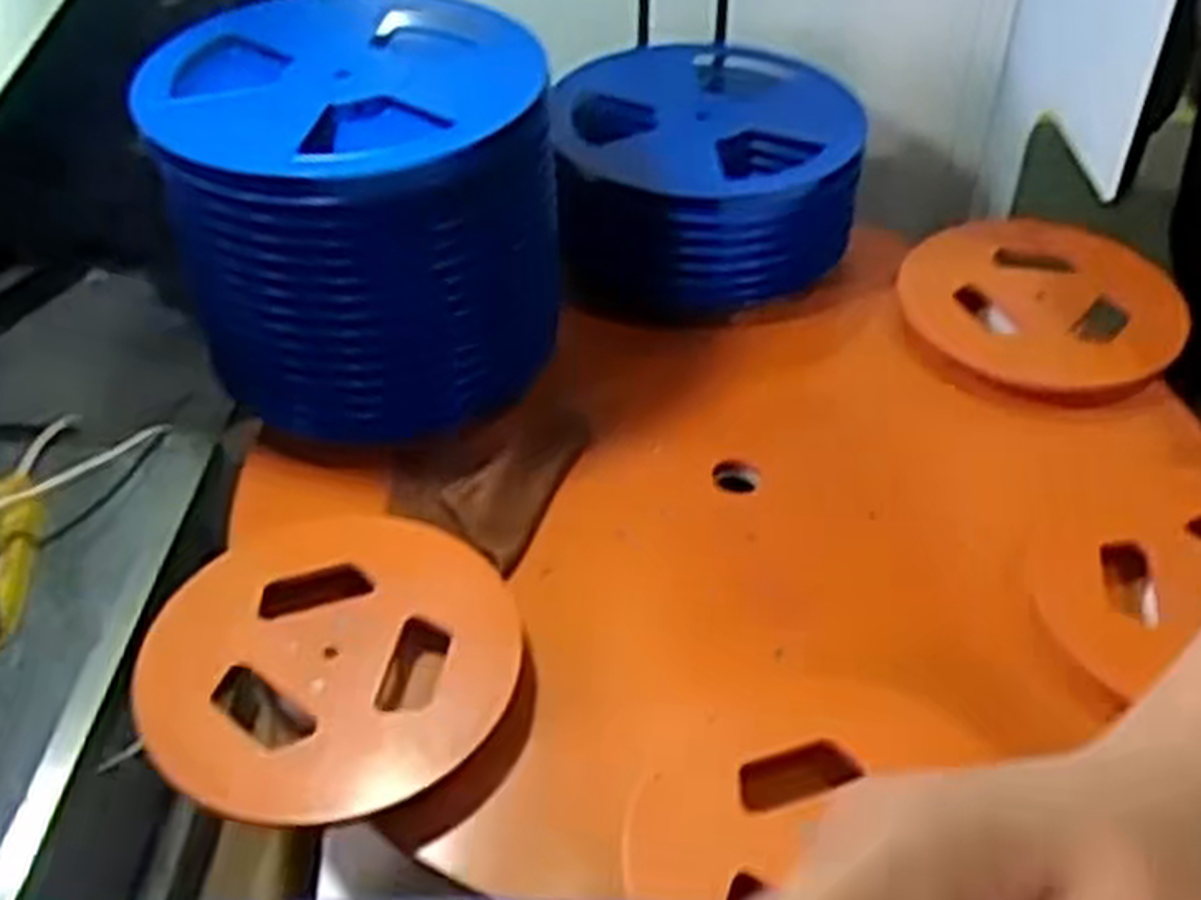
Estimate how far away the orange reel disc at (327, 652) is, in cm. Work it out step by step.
Endpoints: (133, 669), (522, 669)
Actual size ≈ 28.8 cm
Size in the image = 522 - 133 = 389 px
Focal length ≈ 1250 px
Depth = focal length * actual size / size in the image = 1250 * 28.8 / 389 = 92.5 cm
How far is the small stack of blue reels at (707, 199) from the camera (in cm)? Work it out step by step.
Endpoints: (555, 173), (861, 173)
Actual size ≈ 31.9 cm
Size in the image = 861 - 555 = 306 px
Depth = focal length * actual size / size in the image = 1250 * 31.9 / 306 = 130.3 cm
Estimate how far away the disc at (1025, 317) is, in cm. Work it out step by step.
Endpoints: (895, 282), (1189, 333)
Actual size ≈ 29.5 cm
Size in the image = sqrt((1189 - 895)^2 + (333 - 282)^2) = 298 px
Depth = focal length * actual size / size in the image = 1250 * 29.5 / 298 = 123.7 cm
